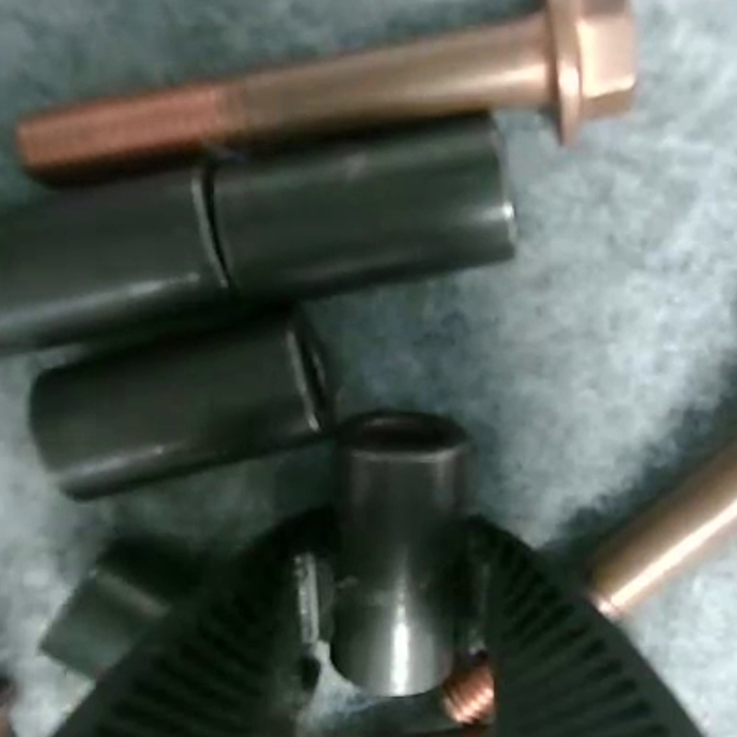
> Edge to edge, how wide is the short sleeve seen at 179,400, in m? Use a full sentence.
The breadth of the short sleeve seen at 179,400 is about 0.016 m.
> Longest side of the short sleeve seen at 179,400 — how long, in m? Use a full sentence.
The overall length of the short sleeve seen at 179,400 works out to 0.034 m.
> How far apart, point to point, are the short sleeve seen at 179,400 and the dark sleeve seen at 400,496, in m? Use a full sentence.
distance from the short sleeve seen at 179,400 to the dark sleeve seen at 400,496 is roughly 0.028 m
